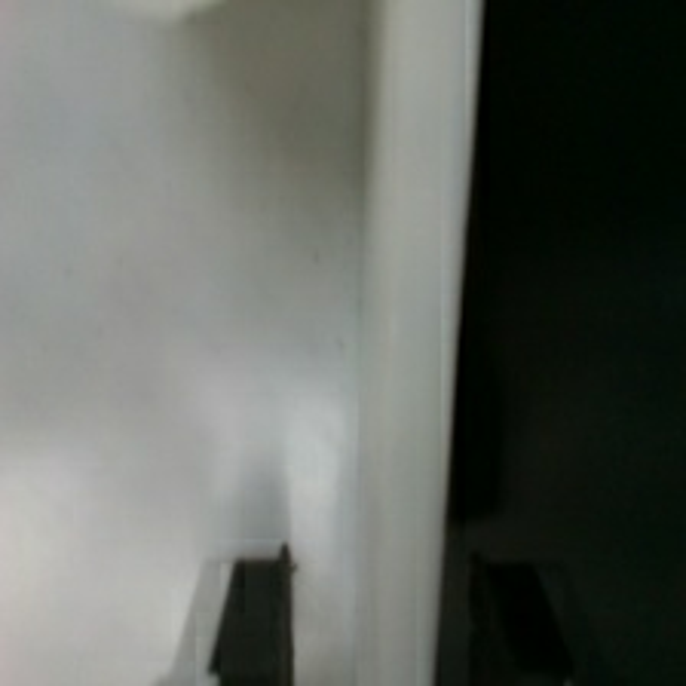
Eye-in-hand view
Estimate depth: the spot at pixel <650, 641>. 0.112m
